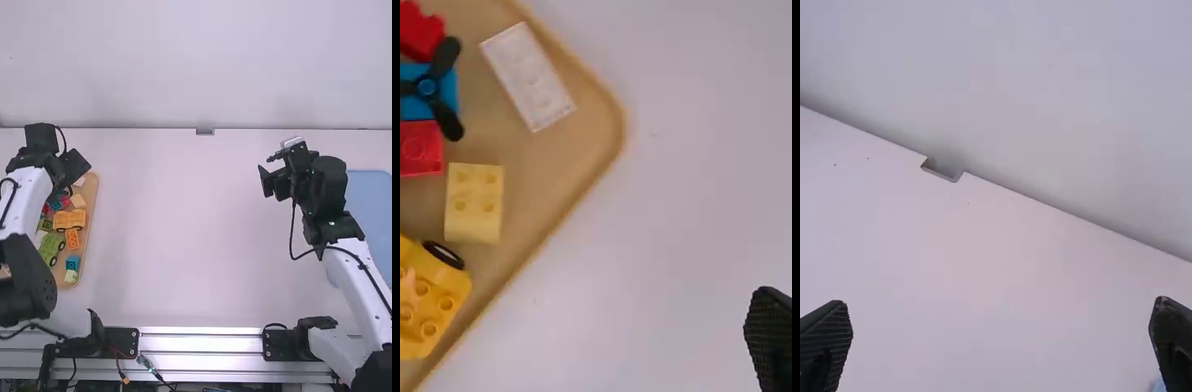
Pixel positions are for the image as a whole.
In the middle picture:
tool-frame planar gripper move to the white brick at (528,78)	Left by 1.9 centimetres, up by 1.0 centimetres.
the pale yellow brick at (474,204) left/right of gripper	Left.
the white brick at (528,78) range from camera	25.3 centimetres.
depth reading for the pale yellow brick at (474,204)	23.5 centimetres.
